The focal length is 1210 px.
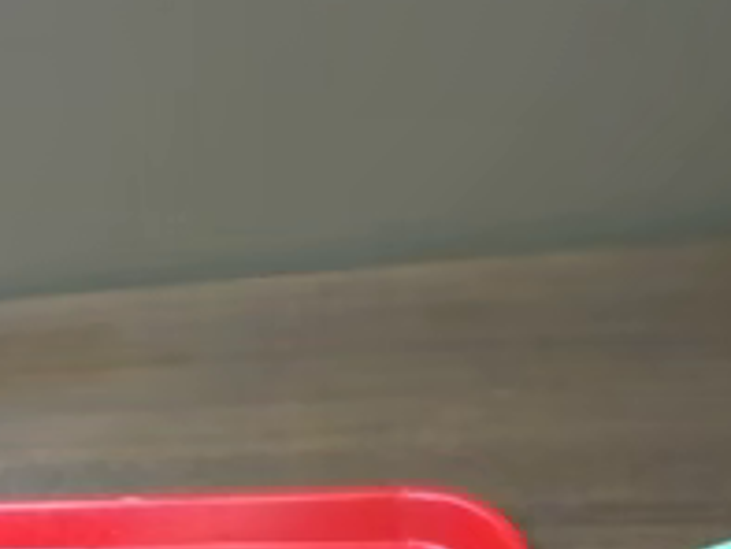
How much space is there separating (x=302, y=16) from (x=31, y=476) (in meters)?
0.26

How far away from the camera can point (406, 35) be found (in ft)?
1.97

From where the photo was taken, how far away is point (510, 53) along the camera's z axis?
59.8 centimetres

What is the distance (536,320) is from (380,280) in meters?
0.10

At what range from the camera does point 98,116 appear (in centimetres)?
64.3

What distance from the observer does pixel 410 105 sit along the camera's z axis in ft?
2.02

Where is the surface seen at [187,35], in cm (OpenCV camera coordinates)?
(-9.2, -12.3, 61.7)

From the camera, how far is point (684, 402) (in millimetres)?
471

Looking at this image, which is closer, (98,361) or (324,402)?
(324,402)

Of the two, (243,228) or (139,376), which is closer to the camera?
(139,376)

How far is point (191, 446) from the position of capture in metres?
0.51

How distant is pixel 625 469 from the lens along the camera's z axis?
17.29 inches

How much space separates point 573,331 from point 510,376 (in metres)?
0.05

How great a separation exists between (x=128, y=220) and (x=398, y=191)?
0.504 ft

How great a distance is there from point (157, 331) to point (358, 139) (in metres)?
0.14

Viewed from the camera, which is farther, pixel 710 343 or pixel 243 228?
pixel 243 228

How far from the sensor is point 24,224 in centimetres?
67.9

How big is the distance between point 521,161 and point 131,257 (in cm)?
22.5

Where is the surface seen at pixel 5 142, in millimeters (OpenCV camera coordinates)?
(-198, -72, 658)

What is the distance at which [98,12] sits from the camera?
618mm

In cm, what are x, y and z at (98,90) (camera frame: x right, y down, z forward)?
(-14.2, -9.7, 63.7)
